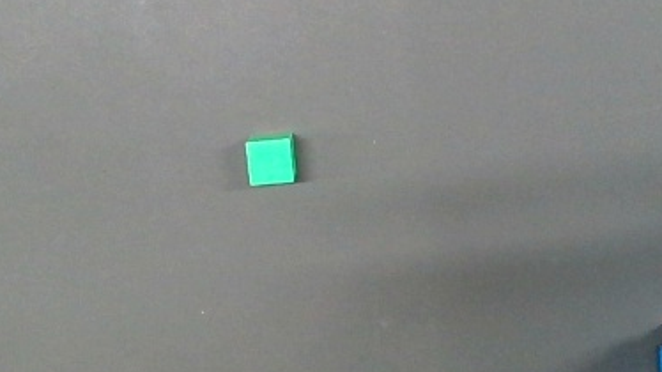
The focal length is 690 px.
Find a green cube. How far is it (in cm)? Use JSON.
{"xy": [271, 156], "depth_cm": 54.4}
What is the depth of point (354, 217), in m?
0.59
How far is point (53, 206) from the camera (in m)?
0.59
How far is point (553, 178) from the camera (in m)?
0.58
